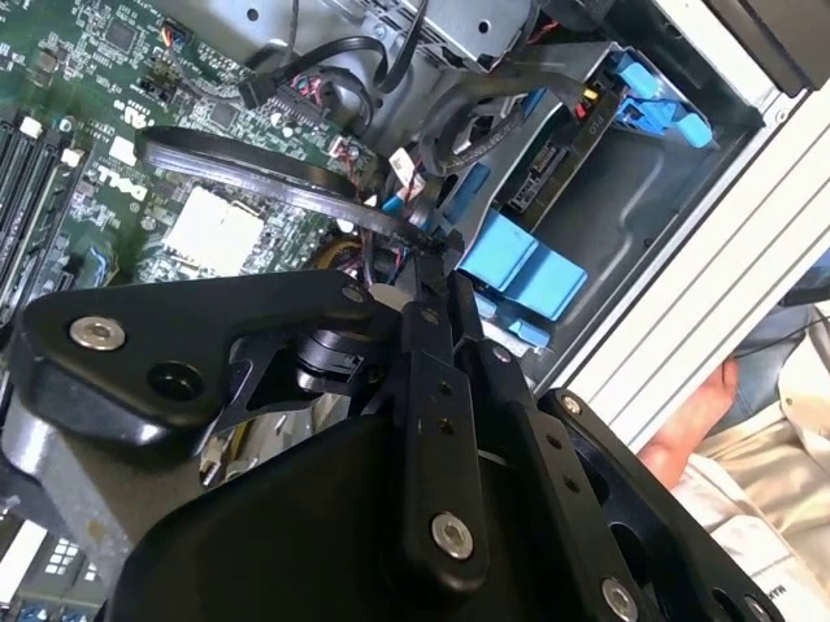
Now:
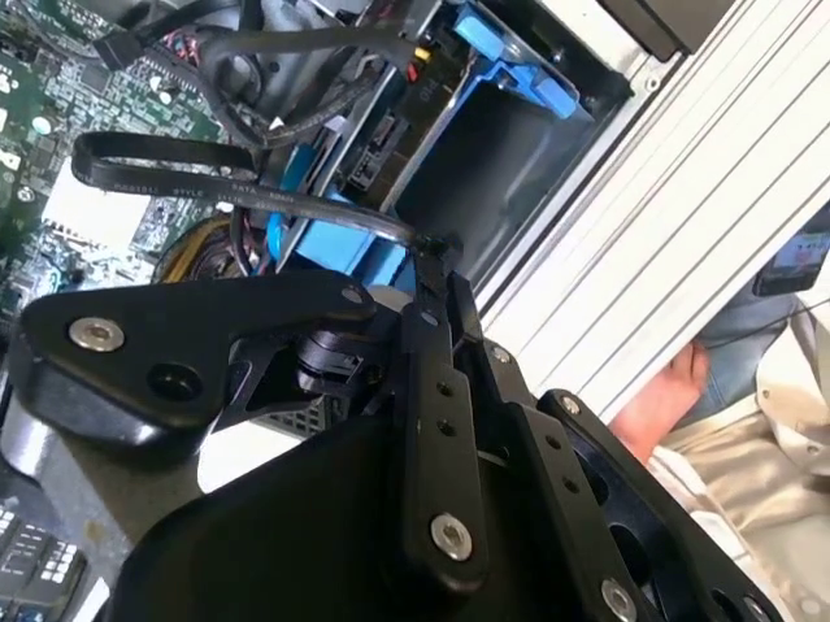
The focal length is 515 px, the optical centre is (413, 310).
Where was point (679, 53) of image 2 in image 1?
[805, 90]
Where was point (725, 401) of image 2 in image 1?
[751, 409]
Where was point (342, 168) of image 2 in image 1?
[500, 192]
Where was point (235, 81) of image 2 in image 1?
[342, 115]
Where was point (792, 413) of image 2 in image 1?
[815, 420]
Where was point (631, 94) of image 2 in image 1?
[763, 125]
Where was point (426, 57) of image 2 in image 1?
[595, 97]
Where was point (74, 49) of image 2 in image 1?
[207, 90]
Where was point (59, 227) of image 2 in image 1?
[175, 254]
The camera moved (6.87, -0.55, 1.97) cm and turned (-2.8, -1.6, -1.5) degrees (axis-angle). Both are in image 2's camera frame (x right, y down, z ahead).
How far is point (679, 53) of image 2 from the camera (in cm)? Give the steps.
In image 1: (805, 90)
Lens distortion: small
Corrected for the turn = (805, 90) rotated by (2.8, 1.6, 1.5) degrees = (844, 65)
Disparity in x = 844 - 679 = 165 px
Pixels from centre = 844 - 413 = 431 px
Depth = (focal length * move right - pixels from centre * move ahead) / disparity = (515 * 6.87 - 431 * 1.97) / 165 = (3538.05 - 849.07) / 165 = 2688.98 / 165 = 16.3 cm
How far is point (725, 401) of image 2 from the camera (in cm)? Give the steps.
In image 1: (751, 409)
Lens distortion: small
Corrected for the turn = (751, 409) rotated by (2.8, 1.6, 1.5) degrees = (766, 394)
Disparity in x = 766 - 725 = 41 px
Pixels from centre = 766 - 413 = 353 px
Depth = (focal length * move right - pixels from centre * move ahead) / disparity = (515 * 6.87 - 353 * 1.97) / 41 = (3538.05 - 695.41) / 41 = 2842.64 / 41 = 69.3 cm
